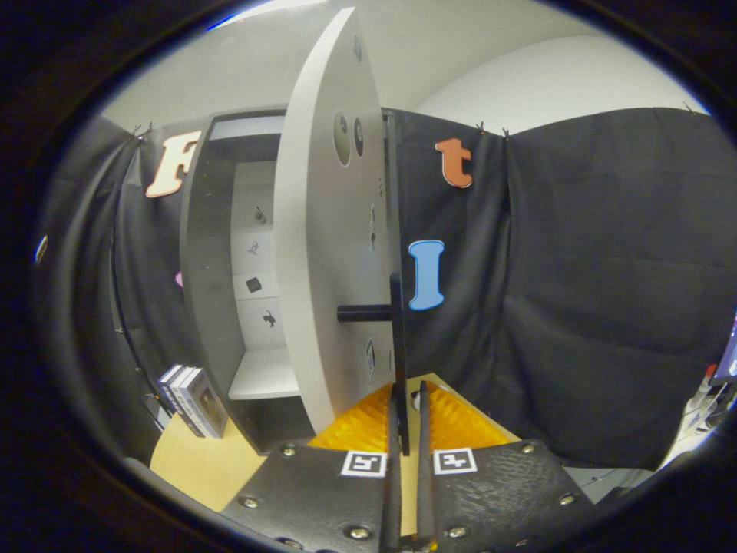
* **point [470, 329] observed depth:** 42.3 inches
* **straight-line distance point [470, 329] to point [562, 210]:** 29.2 inches
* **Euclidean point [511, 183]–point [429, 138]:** 18.8 inches
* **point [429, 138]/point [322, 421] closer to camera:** point [322, 421]
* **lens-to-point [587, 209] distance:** 25.5 inches
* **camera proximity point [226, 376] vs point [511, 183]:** point [226, 376]
